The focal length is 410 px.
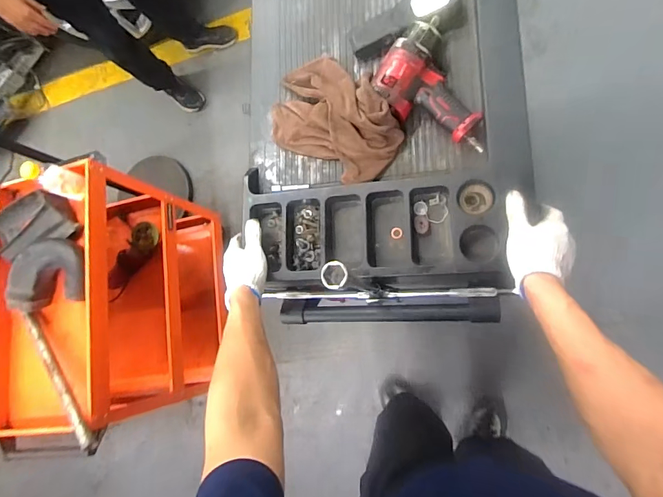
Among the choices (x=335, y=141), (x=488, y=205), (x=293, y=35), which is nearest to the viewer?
(x=488, y=205)

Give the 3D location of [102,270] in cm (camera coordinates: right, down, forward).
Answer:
(-56.8, 5.4, 101.0)

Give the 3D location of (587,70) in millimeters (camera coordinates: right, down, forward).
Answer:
(961, -670, 1526)

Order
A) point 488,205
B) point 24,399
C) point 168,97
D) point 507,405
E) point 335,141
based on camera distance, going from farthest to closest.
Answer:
1. point 168,97
2. point 507,405
3. point 24,399
4. point 335,141
5. point 488,205

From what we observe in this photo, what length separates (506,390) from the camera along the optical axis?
53.66 inches

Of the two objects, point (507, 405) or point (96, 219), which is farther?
point (507, 405)

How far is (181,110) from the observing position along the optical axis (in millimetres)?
1835

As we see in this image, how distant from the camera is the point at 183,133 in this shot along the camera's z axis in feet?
6.086

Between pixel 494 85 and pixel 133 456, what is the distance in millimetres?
1743

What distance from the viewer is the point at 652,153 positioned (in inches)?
57.96

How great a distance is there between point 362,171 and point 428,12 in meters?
0.273

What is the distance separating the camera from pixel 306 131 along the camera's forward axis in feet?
2.316

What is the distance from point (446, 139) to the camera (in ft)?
2.165

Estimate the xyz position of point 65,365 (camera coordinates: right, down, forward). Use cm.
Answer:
(-63.3, 27.9, 96.9)

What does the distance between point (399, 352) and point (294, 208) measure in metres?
0.915

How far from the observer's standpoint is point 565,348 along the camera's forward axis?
0.463m

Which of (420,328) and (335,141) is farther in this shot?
(420,328)

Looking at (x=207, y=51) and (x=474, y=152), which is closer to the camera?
(x=474, y=152)

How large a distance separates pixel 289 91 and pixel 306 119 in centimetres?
8.6

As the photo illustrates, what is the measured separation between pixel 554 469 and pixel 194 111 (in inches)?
76.41

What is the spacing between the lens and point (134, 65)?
1672 millimetres

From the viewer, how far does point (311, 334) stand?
5.033 ft

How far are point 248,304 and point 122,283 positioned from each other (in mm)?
909
